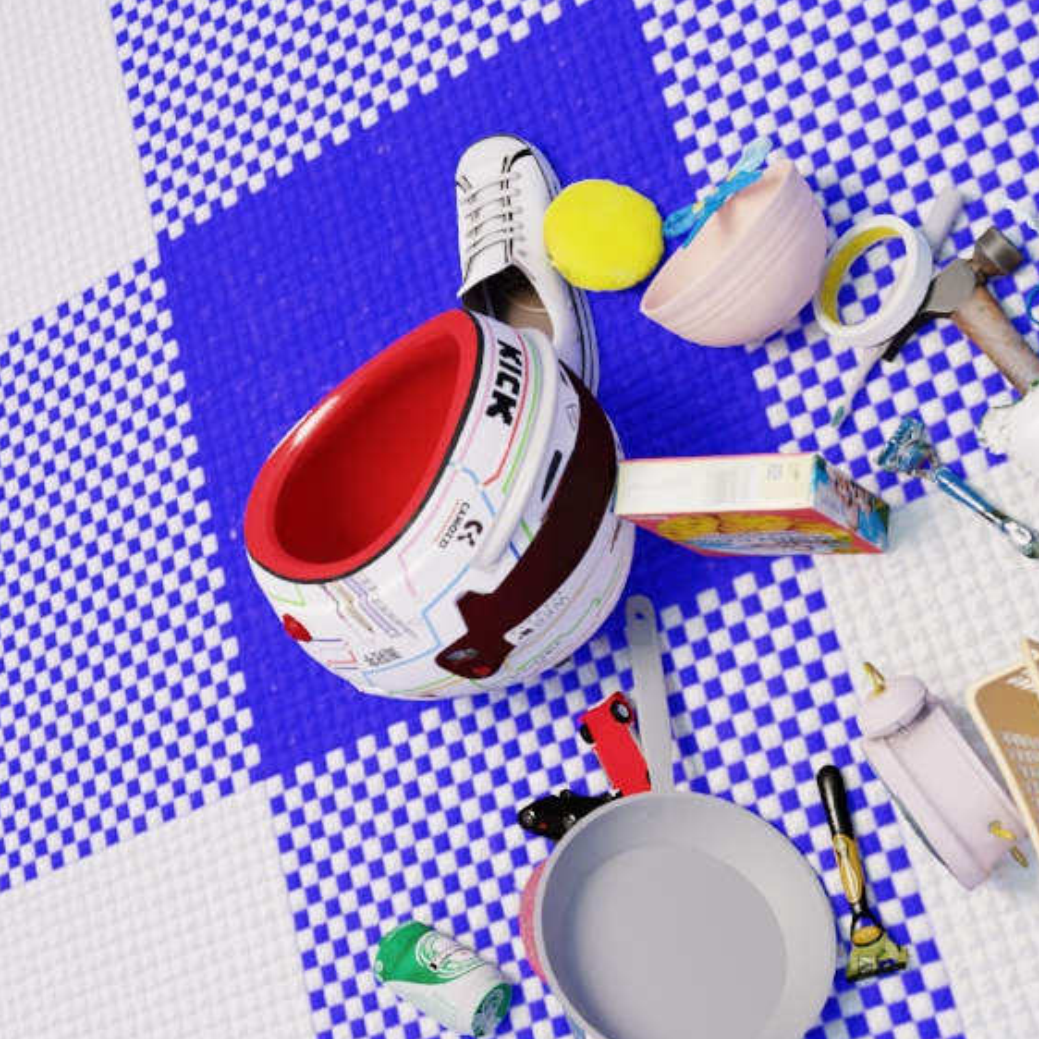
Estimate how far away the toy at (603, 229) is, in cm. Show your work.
Endpoints: (542, 236), (664, 237)
Physical size ≈ 9.3 cm
Size in pixels = √((664 - 542)² + (237 - 236)²) = 122 px
Focal length ≈ 1700 px
Depth = focal length · physical size / size in pixels = 1700 · 9.3 / 122 = 129.6 cm
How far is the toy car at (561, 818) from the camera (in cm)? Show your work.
Endpoints: (517, 822), (619, 796)
Physical size ≈ 7.5 cm
Size in pixels = √((619 - 517)² + (822 - 796)²) = 105 px
Depth = focal length · physical size / size in pixels = 1700 · 7.5 / 105 = 121.4 cm
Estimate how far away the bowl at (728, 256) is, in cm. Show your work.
Endpoints: (657, 324), (804, 177)
Physical size ≈ 14.7 cm
Size in pixels = √((804 - 657)² + (324 - 177)²) = 208 px
Depth = focal length · physical size / size in pixels = 1700 · 14.7 / 208 = 120.1 cm
